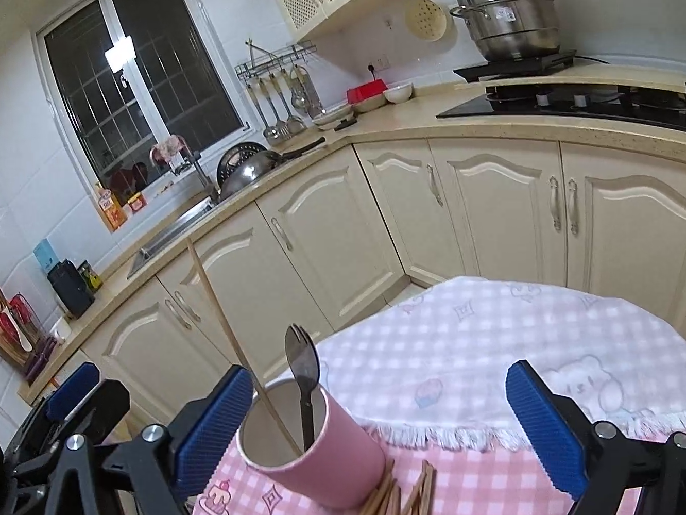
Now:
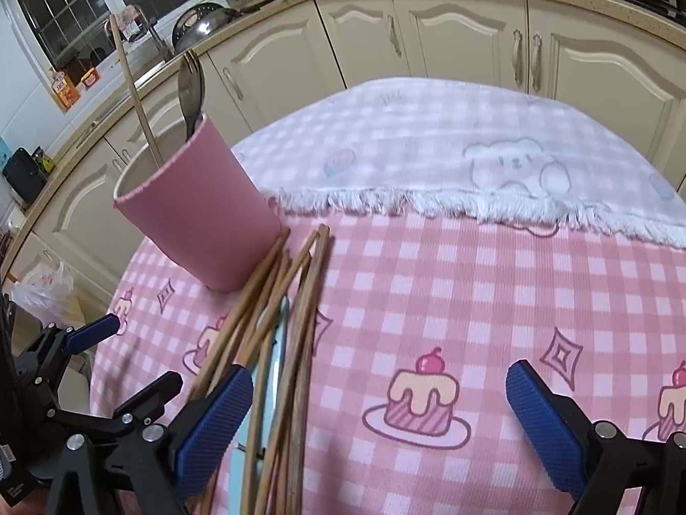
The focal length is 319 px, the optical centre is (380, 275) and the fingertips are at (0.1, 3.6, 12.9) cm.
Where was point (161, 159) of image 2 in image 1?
[278, 417]
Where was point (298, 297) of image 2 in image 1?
out of view
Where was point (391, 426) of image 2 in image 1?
out of view
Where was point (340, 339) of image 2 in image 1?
out of view
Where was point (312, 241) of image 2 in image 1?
[422, 482]
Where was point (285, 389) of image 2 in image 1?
out of view
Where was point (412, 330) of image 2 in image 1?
out of view
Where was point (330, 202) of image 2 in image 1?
[429, 438]
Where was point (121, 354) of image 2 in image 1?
out of view
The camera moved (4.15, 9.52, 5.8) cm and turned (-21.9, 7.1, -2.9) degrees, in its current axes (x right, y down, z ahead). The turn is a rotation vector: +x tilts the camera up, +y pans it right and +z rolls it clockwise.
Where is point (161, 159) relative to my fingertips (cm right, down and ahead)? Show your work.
Match in image 1: (278, 417)
Lens distortion: too large to triangulate
Estimated depth ≈ 17.8 cm
Right of the camera ≈ -15.7 cm
Down from the camera ≈ -8.3 cm
From the fingertips = (right, down, depth) − fingertips = (-15.7, -8.3, 17.8) − (0.1, 3.6, 12.9) = (-15.8, -11.9, 4.9) cm
If I closed now, would that point be between the fingertips? no
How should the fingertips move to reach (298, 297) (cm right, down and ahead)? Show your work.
Match in image 1: out of view, so can't triangulate
Estimated depth ≈ 20.0 cm
Right of the camera ≈ -5.3 cm
Down from the camera ≈ 1.4 cm
From the fingertips = (right, down, depth) − fingertips = (-5.3, 1.4, 20.0) − (0.1, 3.6, 12.9) = (-5.4, -2.2, 7.1) cm
If I closed now, would that point be between the fingertips? no
